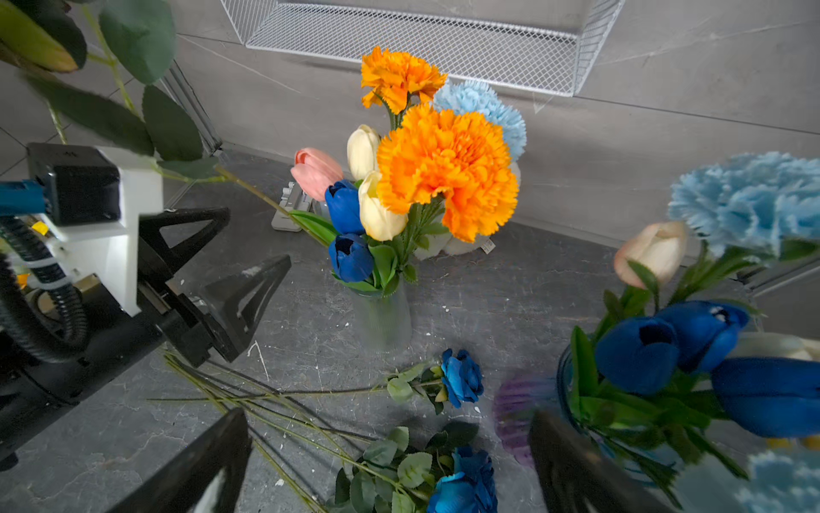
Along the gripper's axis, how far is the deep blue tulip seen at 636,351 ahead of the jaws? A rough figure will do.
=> 0.06 meters from the fingertips.
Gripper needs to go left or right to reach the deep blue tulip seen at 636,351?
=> The answer is right.
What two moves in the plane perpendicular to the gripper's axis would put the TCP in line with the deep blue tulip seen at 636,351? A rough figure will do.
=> It's 0.13 meters right and 0.03 meters down in the gripper's frame.
